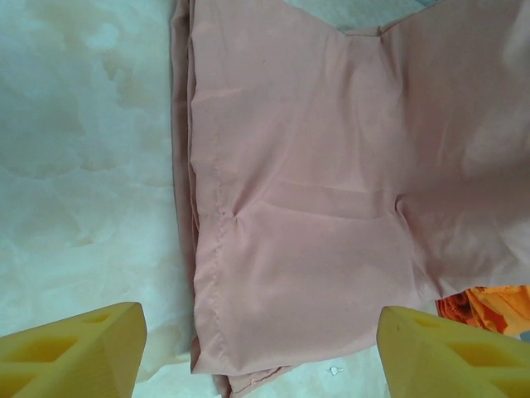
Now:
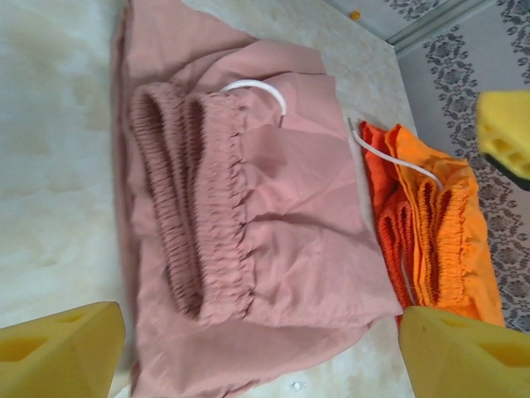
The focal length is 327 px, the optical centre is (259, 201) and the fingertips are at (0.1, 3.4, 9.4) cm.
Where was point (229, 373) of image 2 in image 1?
[284, 355]
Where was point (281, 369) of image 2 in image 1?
[330, 353]
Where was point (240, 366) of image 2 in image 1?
[295, 349]
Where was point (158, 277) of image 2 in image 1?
[215, 258]
